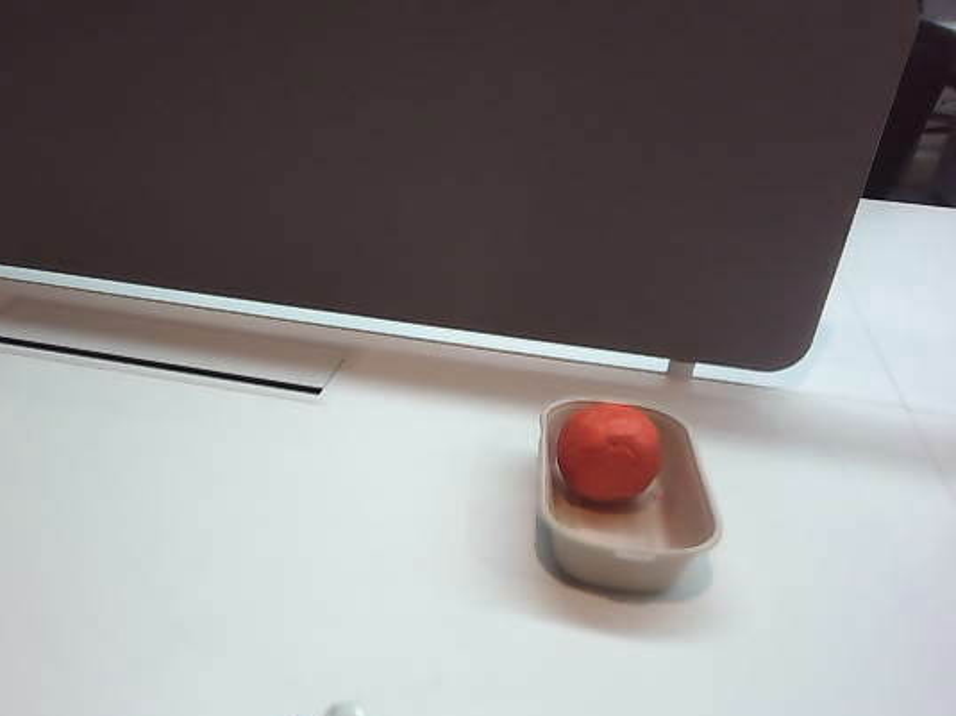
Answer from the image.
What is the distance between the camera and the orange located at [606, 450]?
565 millimeters.

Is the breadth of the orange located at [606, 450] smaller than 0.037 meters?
no

